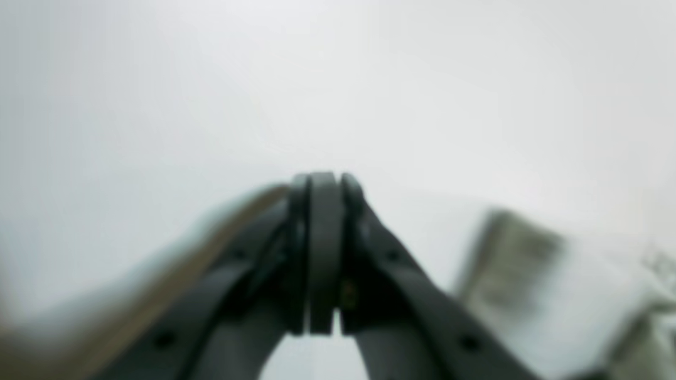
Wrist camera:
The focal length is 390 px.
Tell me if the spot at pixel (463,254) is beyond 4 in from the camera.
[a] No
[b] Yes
[b] Yes

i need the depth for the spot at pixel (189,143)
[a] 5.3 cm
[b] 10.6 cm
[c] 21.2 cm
[b] 10.6 cm

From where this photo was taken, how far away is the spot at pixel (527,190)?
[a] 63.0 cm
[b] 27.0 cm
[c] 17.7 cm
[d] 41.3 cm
[c] 17.7 cm

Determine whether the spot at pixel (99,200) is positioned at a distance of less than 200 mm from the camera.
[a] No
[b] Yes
[b] Yes

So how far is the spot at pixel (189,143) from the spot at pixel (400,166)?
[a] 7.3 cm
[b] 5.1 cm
[a] 7.3 cm

